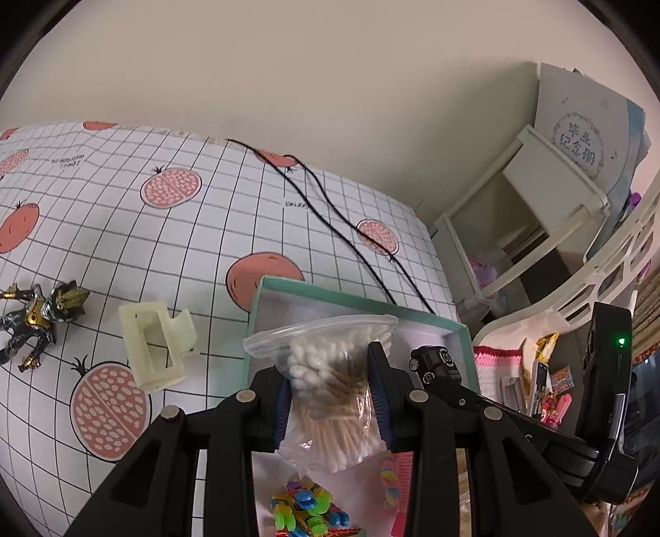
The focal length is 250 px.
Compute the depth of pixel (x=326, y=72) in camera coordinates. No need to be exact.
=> About 26 centimeters
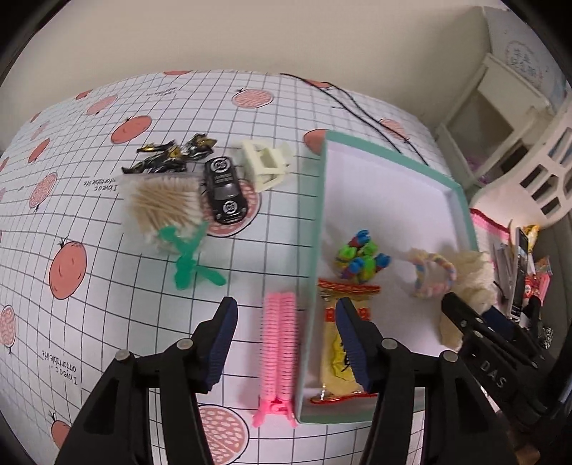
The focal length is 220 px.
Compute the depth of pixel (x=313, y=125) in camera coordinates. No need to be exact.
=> About 28 centimeters
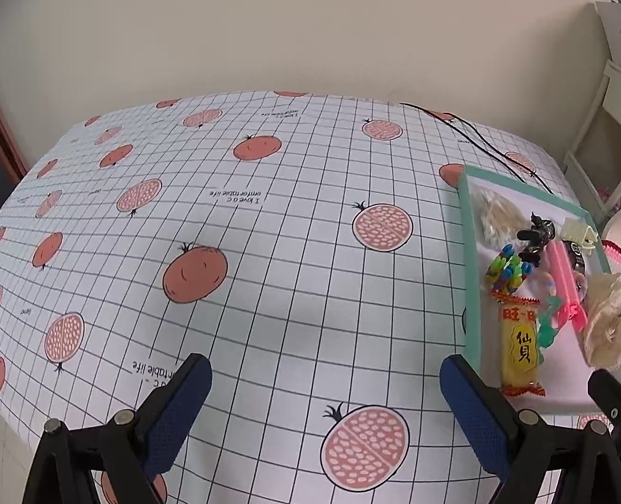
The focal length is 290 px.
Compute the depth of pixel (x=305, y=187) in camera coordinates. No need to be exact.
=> About 33 centimeters
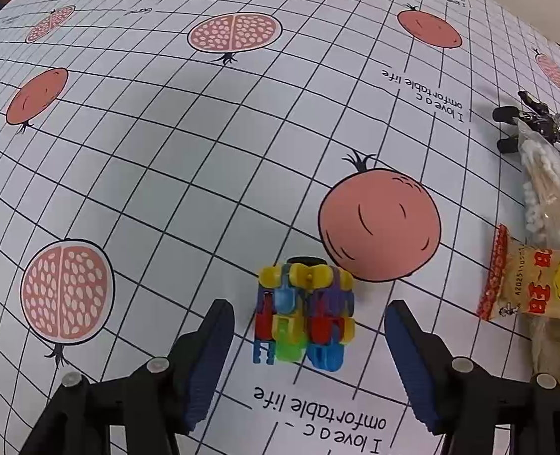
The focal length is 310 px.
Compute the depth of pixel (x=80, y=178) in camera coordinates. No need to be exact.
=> About 16 centimeters
